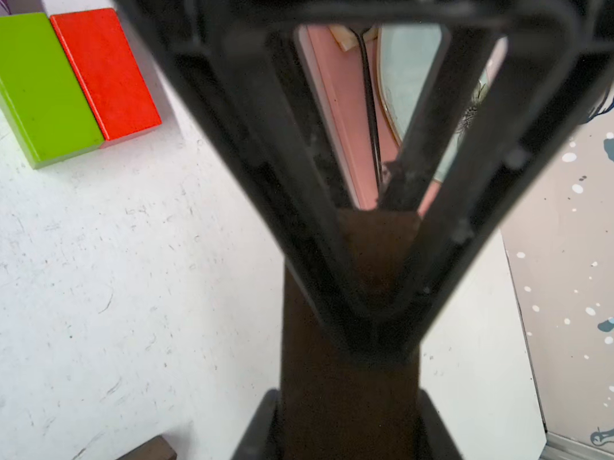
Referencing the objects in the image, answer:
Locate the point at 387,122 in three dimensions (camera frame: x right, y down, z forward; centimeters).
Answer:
(7.8, -9.7, 35.8)

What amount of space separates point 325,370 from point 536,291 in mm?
553

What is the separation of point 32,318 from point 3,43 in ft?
0.40

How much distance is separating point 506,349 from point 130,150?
19.17 inches

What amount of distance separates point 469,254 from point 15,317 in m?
0.23

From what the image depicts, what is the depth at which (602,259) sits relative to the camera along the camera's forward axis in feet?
1.48

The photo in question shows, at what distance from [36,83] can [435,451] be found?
8.23 inches

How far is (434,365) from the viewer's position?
40.5 centimetres

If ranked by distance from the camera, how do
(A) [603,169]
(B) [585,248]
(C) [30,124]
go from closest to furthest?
(C) [30,124]
(A) [603,169]
(B) [585,248]

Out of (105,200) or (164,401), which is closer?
(105,200)

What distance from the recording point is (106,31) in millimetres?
199

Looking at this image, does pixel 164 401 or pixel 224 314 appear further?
pixel 224 314

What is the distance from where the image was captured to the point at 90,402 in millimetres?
228

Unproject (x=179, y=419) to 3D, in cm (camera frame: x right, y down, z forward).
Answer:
(-7.5, 10.5, 25.5)

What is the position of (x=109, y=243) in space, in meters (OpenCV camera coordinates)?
(-0.109, 0.005, 0.230)

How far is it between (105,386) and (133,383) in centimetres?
1.4

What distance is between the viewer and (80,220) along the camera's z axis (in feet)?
0.73

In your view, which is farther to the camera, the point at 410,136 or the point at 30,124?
the point at 30,124

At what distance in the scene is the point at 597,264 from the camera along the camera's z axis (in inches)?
18.04

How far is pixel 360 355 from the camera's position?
8.0 centimetres

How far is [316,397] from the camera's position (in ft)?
0.28

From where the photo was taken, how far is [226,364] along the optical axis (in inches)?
10.71

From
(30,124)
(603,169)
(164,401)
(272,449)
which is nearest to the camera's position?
(272,449)
